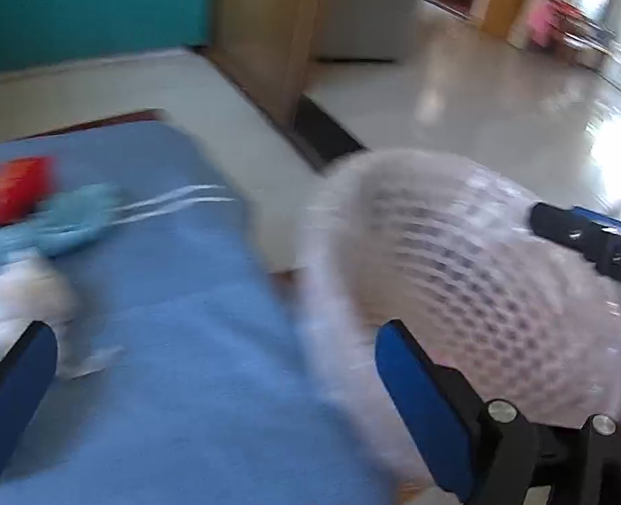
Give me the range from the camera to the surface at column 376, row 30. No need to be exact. 1.7 meters
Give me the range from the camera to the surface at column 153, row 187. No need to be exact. 0.3 meters
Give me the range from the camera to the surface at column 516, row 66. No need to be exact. 2.8 meters
